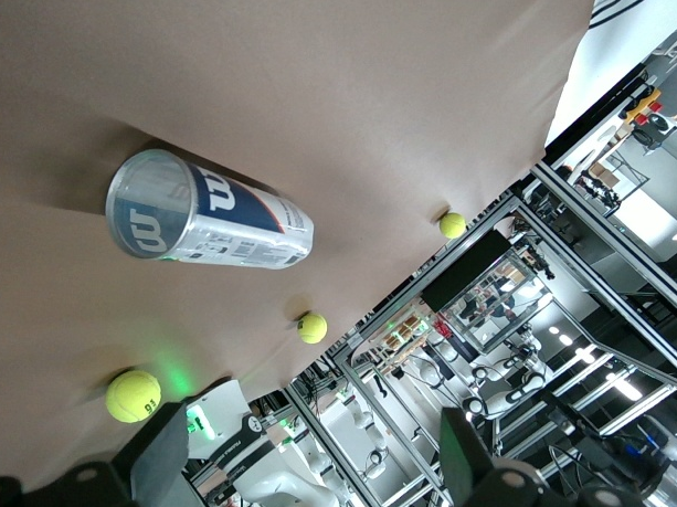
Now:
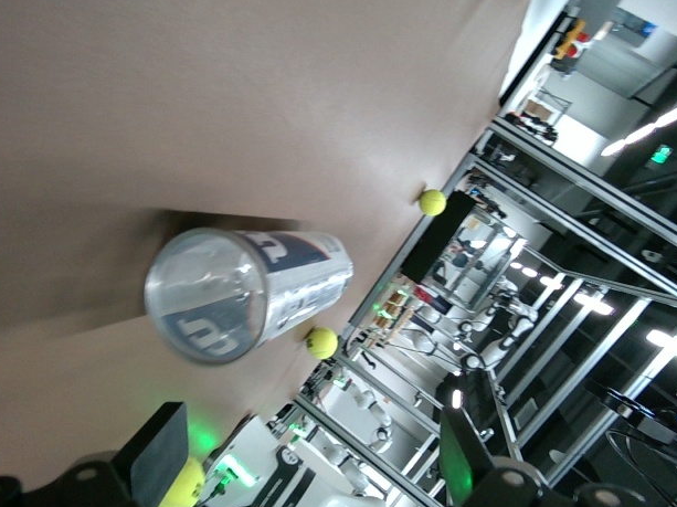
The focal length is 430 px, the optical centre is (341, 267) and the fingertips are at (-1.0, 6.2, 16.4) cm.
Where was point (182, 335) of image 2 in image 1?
[128, 220]
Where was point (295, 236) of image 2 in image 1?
[249, 190]
